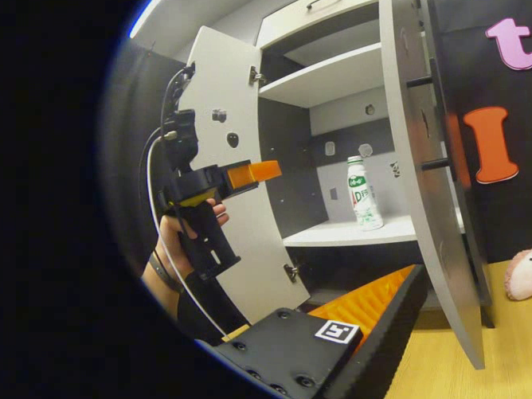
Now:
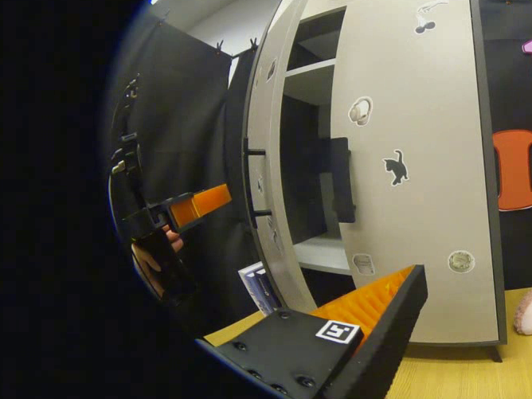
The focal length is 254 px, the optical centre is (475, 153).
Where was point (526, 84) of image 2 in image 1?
[493, 65]
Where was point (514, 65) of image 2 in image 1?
[480, 50]
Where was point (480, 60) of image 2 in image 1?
[428, 47]
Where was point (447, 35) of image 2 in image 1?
hidden
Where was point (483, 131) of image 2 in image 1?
[434, 103]
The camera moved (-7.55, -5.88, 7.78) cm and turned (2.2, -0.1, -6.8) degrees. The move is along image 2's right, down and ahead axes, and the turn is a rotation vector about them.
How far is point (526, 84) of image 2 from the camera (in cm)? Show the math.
In image 1: (493, 65)
Lens distortion: too large to triangulate
Depth ≈ 91.2 cm
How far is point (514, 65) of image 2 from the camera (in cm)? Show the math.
In image 1: (480, 50)
Lens distortion: too large to triangulate
Depth ≈ 91.3 cm
